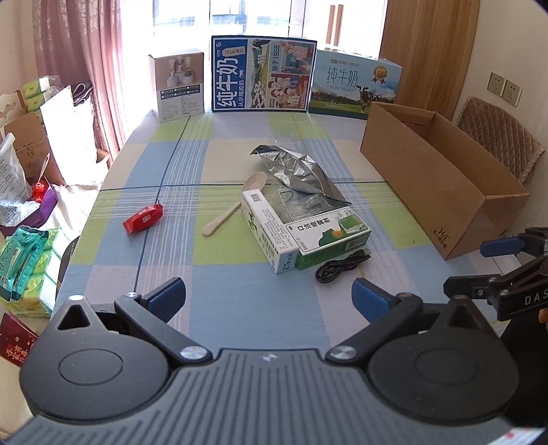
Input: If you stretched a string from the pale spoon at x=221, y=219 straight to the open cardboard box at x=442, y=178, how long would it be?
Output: Just about 0.339 m.
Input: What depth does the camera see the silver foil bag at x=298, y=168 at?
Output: I'd say 0.406 m.
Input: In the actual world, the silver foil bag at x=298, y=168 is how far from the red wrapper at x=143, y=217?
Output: I'd say 0.249 m.
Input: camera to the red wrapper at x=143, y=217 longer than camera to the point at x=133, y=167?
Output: no
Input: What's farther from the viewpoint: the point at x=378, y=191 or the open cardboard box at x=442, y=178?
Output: It would be the point at x=378, y=191.
